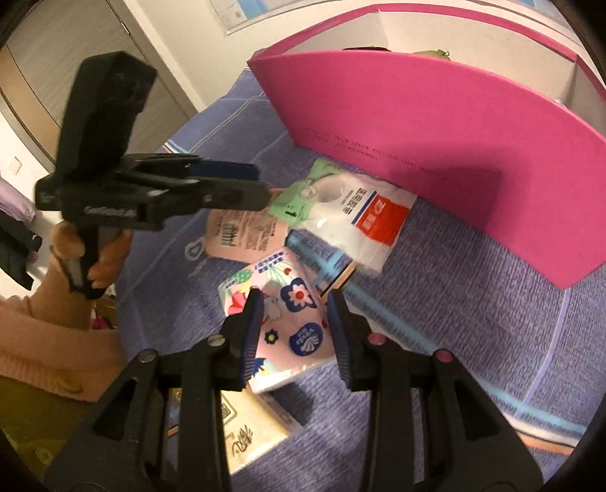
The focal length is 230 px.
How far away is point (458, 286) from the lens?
4.31 inches

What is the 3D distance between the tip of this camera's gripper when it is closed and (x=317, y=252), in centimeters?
4.1

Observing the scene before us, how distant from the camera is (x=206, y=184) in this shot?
0.390ft

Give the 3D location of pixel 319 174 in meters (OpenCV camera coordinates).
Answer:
(0.020, -0.052, 0.185)

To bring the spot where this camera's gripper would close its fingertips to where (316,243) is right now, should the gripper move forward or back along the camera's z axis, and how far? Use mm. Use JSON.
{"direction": "forward", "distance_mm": 32}

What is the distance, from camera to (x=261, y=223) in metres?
0.170

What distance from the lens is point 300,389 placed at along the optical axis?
11.2 cm

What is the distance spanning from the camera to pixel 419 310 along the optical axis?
0.113 meters

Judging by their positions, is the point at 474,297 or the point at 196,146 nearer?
the point at 474,297

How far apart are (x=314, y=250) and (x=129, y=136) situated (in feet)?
0.565

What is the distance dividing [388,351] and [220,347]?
5.7 cm

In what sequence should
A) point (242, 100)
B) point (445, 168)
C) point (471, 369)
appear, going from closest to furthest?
point (471, 369) < point (445, 168) < point (242, 100)

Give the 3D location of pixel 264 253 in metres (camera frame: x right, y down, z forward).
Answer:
(-0.021, 0.011, 0.162)

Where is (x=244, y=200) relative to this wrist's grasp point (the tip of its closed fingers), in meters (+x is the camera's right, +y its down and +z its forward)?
(-0.030, -0.058, 0.004)

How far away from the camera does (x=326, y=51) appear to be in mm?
99

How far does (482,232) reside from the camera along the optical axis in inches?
4.65

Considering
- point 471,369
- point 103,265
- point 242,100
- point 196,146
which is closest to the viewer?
point 471,369

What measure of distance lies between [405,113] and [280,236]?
4.47 inches

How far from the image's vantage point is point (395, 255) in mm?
135

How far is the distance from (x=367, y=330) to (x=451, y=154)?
100mm

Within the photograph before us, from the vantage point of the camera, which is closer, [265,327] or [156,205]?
[156,205]

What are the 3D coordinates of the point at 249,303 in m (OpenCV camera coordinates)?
(-0.021, 0.030, 0.103)

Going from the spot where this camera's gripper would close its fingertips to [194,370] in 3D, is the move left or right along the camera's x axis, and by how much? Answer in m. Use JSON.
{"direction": "left", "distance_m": 0.033}

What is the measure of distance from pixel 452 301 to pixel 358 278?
0.197 ft

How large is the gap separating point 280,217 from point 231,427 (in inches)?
5.45

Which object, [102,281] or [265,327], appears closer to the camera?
[265,327]

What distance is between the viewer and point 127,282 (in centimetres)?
22.0
